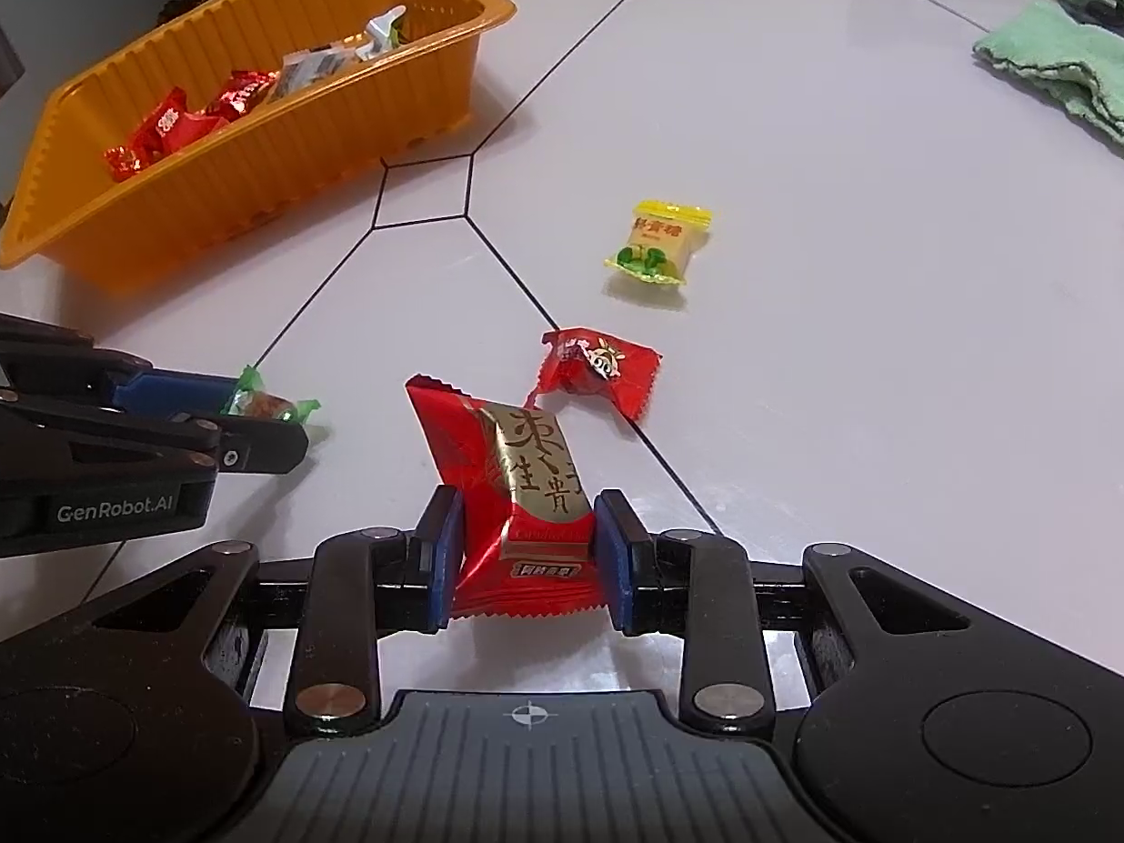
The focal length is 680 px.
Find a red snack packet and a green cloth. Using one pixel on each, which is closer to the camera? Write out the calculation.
Red snack packet: pixel (527, 510), depth ≈ 12.8 cm
Green cloth: pixel (1048, 63), depth ≈ 27.8 cm
Comparison: 12.8 < 27.8
Answer: red snack packet
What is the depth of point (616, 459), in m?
0.22
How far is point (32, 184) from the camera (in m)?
0.29
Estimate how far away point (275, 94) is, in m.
0.36
